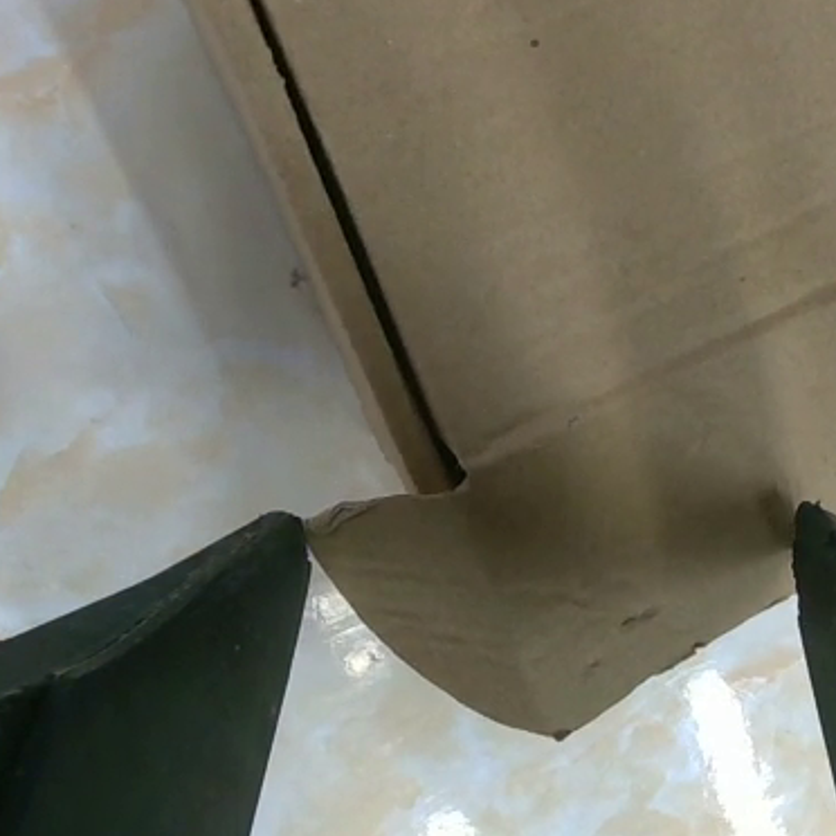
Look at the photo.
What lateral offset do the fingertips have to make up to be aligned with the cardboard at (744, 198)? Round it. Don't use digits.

Three centimetres right.

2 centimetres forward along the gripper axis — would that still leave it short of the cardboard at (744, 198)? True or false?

True.

